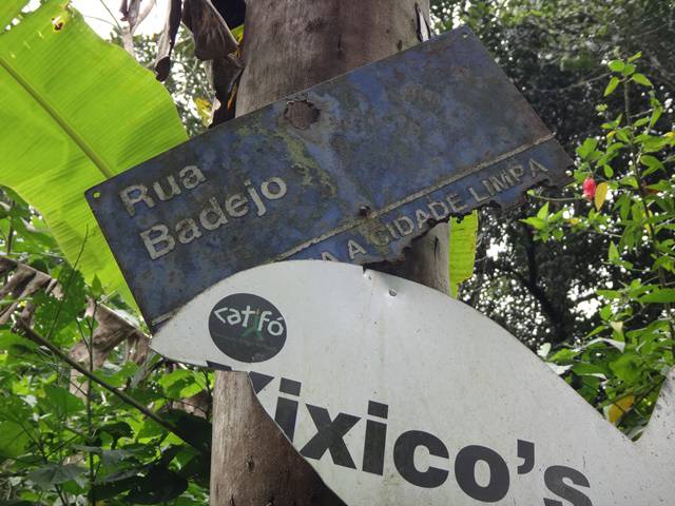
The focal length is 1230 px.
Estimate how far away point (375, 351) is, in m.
1.174
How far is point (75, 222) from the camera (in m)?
1.810
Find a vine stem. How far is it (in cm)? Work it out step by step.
Location: (98, 381)
Endpoints: (16, 324), (201, 450)
Apparent span = sqrt((201 - 16)^2 + (450 - 324)^2) = 224 px
True span: about 30.0 cm
Depth = focal length * true span / apparent span = 1230 * 30.0 / 224 = 164.7 cm
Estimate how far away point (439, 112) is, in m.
1.339
